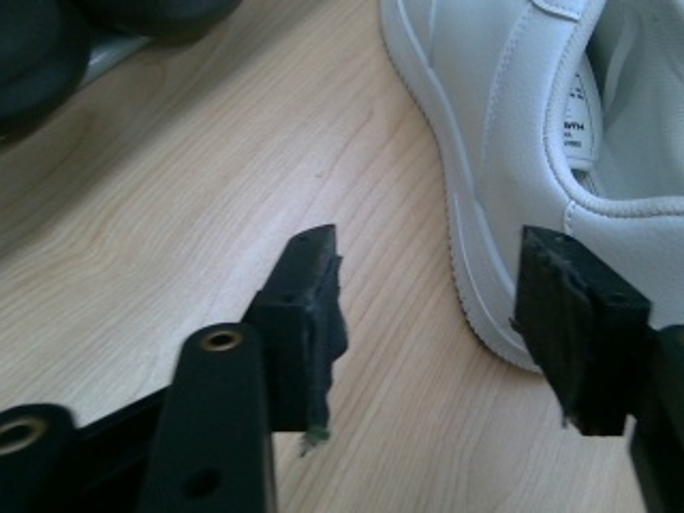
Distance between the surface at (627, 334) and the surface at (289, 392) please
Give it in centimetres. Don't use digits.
Six centimetres
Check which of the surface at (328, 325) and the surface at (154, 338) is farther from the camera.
The surface at (154, 338)
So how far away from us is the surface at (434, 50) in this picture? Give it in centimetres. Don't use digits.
Twenty-two centimetres
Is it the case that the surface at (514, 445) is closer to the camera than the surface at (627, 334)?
No
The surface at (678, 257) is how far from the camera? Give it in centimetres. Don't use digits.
Thirteen centimetres
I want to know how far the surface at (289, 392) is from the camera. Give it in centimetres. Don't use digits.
Eight centimetres
